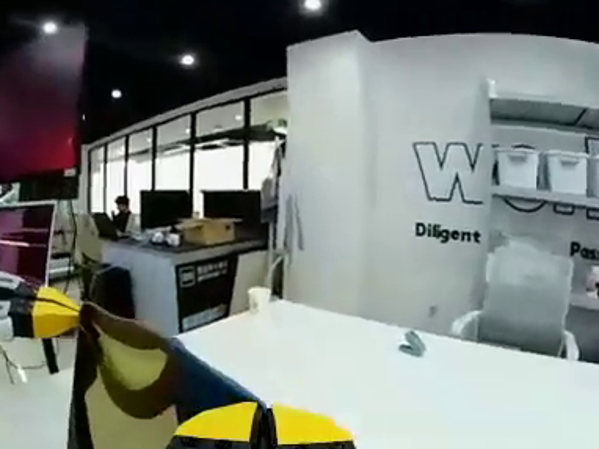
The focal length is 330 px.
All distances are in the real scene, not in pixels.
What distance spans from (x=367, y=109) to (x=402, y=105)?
302mm

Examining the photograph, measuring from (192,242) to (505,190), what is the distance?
2146mm

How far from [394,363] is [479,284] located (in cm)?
195.9

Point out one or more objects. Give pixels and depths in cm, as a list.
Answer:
- grey chair (516, 302): 137.3 cm

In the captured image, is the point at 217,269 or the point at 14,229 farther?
the point at 217,269

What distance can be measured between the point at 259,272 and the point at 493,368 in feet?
7.208

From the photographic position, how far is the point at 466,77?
87.70 inches

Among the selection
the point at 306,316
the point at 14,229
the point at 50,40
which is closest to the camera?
the point at 50,40

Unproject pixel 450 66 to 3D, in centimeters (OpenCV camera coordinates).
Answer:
(126.2, -128.7, 228.5)

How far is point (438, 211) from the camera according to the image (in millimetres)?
2455

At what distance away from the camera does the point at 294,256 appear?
9.341ft

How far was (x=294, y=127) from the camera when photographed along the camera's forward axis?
279.4 cm

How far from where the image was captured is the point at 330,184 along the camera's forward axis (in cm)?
265.3

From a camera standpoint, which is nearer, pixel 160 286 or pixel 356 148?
pixel 160 286

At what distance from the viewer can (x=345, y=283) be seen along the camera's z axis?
2638 millimetres

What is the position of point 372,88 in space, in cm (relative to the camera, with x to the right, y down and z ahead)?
(64.1, -114.9, 260.7)

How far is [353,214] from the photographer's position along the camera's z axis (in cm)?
257.7

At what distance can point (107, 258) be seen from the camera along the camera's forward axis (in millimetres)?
2600
